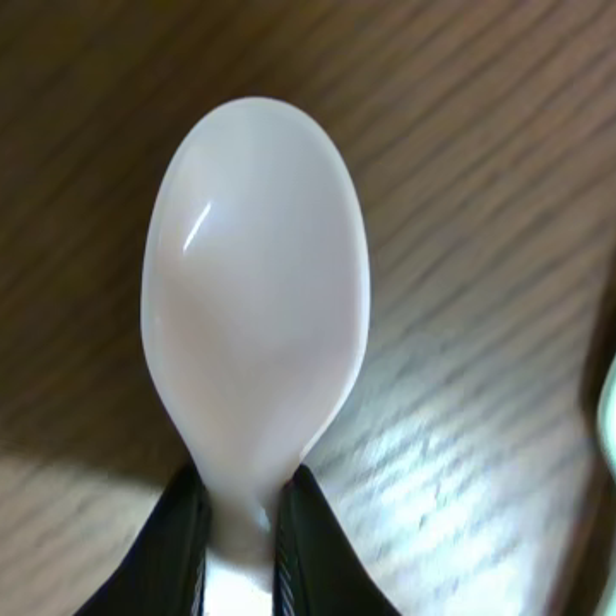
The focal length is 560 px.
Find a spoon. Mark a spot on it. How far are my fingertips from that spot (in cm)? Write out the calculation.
Where the fingertips would meet: at (238, 509), depth ~ 9.5 cm
Spoon: at (254, 267), depth ~ 8.0 cm
Ahead = object depth - fingertip depth = 8.0 - 9.5 = -1.5 cm
Right of the fingertips ~ 0.2 cm
Down from the fingertips ~ -4.0 cm
Straight-line distance = sqrt(ahead**2 + right**2 + down**2) = sqrt((-1.5)**2 + 0.2**2 + (-4.0)**2) = 4.3 cm
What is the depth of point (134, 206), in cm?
8.5
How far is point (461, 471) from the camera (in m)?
0.100
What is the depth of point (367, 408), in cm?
9.6
